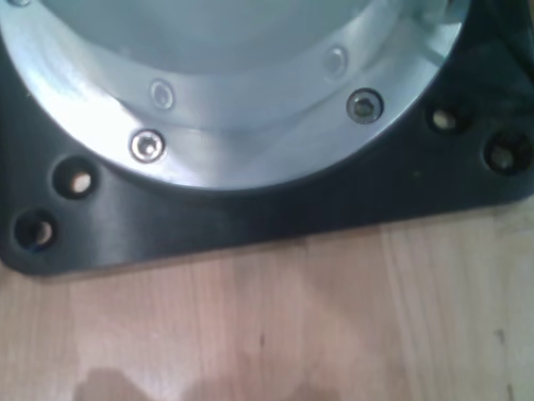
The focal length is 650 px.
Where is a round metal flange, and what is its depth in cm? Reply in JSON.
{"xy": [248, 89], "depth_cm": 11.1}
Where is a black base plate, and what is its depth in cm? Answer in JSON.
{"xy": [420, 170], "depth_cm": 16.2}
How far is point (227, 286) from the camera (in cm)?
17.1
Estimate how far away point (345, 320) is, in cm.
16.7
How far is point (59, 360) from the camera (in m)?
0.174
